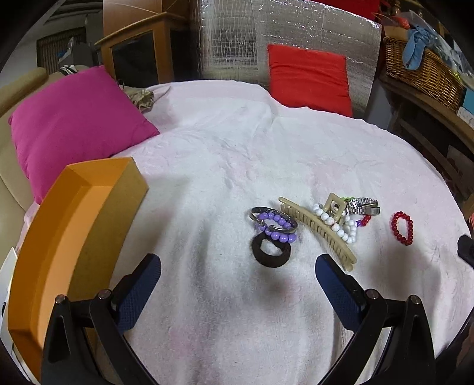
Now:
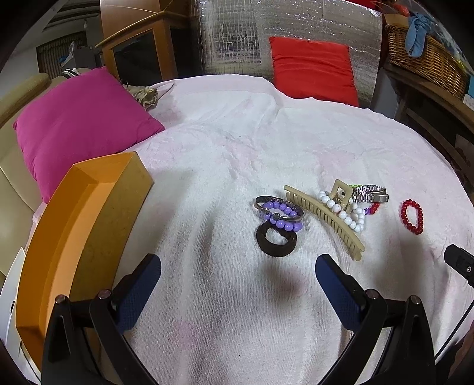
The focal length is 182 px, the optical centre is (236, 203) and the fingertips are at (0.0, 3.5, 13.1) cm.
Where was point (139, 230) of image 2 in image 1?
[134, 237]
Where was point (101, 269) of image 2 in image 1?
[96, 273]
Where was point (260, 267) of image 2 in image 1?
[256, 277]
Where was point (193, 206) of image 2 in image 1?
[189, 215]
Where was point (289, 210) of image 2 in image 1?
[283, 221]
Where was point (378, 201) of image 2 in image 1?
[370, 214]
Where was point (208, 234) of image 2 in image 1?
[204, 244]
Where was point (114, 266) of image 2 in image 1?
[109, 272]
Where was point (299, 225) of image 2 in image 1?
[294, 236]
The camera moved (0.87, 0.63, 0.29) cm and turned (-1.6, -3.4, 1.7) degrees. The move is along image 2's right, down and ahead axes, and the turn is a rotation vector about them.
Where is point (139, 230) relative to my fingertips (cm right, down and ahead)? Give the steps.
Match in image 1: (134, 237)
Lens distortion: too large to triangulate
Depth ≈ 21.5 cm
Right of the camera ≈ -13.0 cm
Down from the camera ≈ 3.6 cm
From the fingertips = (right, down, depth) - fingertips = (-13.0, 3.6, 21.5) - (0.0, 3.5, 13.1) = (-13.0, 0.1, 8.4) cm
Between the fingers? no
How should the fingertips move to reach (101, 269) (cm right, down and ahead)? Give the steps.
Match in image 1: (96, 273)
Lens distortion: too large to triangulate
Depth ≈ 15.3 cm
Right of the camera ≈ -15.3 cm
Down from the camera ≈ 7.5 cm
From the fingertips = (right, down, depth) - fingertips = (-15.3, 7.5, 15.3) - (0.0, 3.5, 13.1) = (-15.3, 4.0, 2.2) cm
Between the fingers? no
